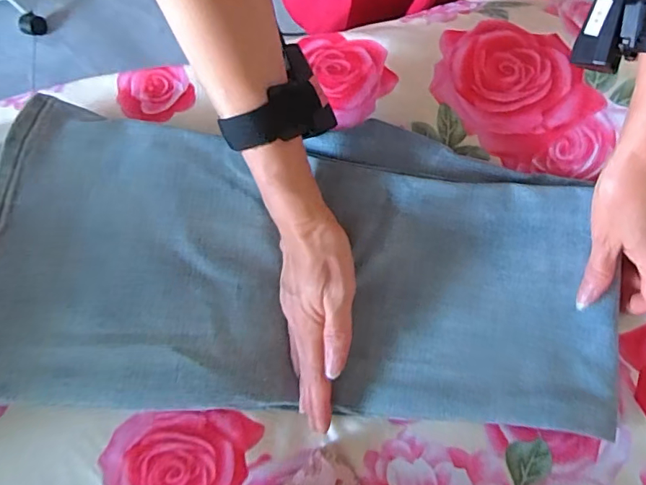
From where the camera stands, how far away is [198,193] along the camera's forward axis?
0.40 m

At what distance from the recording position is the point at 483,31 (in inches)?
15.45

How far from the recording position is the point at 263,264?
0.40m

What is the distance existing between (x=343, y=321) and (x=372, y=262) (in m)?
0.06

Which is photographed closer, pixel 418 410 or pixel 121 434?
pixel 418 410

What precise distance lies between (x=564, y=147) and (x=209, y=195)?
296mm

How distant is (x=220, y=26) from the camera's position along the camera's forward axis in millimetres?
278

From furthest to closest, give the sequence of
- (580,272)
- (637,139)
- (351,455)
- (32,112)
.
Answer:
1. (32,112)
2. (351,455)
3. (580,272)
4. (637,139)

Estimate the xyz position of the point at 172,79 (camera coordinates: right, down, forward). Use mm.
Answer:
(-140, -157, 463)

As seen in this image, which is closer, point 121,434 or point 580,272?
point 580,272

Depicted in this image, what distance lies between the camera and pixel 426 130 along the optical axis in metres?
0.39

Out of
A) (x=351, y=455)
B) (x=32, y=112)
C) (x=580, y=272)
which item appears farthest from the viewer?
(x=32, y=112)

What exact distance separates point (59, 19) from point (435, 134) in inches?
43.05

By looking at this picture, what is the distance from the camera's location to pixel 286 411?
39.5 cm

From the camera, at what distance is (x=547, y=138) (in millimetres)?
372

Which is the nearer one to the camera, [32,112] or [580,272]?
[580,272]

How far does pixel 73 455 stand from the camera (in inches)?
15.70

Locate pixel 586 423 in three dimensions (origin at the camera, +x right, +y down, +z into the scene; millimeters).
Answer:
(182, 124, 319)

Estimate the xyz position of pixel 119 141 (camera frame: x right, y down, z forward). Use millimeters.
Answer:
(-163, -86, 413)

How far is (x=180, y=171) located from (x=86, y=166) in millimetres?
74

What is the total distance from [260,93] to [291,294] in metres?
0.14

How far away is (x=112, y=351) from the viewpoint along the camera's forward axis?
1.264 feet

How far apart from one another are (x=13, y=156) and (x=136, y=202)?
10.1 cm
